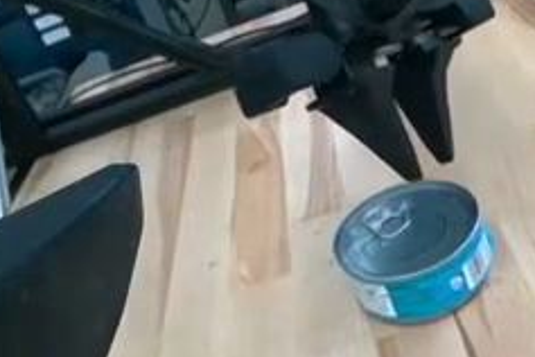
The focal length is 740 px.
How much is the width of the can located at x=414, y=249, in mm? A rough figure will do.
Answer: 80
